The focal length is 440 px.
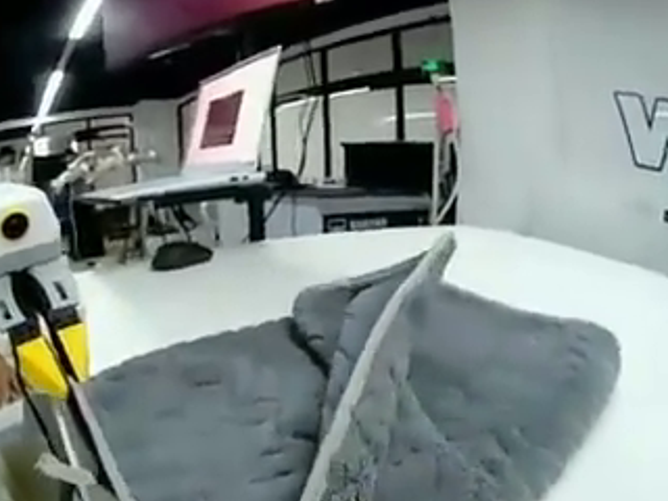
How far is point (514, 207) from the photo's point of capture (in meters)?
2.69

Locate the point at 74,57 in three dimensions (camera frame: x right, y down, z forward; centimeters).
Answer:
(-269.6, -241.0, 406.1)

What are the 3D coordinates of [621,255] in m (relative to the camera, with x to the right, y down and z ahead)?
(1.719, -0.099, 2.261)

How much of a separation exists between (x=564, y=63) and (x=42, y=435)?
307.0 centimetres

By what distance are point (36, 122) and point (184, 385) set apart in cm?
704.8

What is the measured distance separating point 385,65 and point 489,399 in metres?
4.44

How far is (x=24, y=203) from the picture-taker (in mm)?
274

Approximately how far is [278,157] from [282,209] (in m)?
3.06

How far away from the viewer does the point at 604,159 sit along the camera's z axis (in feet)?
7.60

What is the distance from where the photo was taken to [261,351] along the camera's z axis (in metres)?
0.28

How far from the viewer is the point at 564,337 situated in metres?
0.29

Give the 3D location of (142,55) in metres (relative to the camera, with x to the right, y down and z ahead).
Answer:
(-0.375, -0.448, 0.829)

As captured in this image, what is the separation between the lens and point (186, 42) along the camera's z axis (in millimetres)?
771

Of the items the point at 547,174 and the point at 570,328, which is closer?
the point at 570,328

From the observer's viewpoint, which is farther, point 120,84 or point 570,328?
point 120,84

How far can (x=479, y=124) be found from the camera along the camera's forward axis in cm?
278.1

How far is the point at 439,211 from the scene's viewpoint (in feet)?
9.71

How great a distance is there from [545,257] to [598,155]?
2000 mm

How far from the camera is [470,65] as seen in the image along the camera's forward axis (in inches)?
108.59

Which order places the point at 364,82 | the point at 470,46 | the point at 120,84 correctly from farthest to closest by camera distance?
the point at 120,84 > the point at 364,82 > the point at 470,46

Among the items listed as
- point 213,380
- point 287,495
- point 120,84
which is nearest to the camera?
point 287,495

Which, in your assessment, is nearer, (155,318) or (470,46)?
(155,318)

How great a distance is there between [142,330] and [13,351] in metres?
0.14
